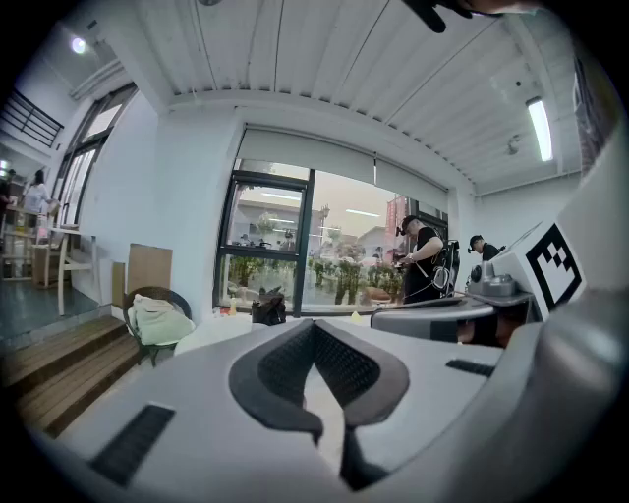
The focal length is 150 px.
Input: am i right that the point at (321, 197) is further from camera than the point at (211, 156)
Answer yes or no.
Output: yes
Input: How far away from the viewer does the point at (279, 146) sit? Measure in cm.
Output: 156 cm
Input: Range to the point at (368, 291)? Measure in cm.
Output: 192 cm
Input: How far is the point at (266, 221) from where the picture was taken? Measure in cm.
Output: 161 cm
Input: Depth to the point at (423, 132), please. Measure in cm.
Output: 153 cm
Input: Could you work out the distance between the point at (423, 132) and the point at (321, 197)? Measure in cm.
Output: 185 cm
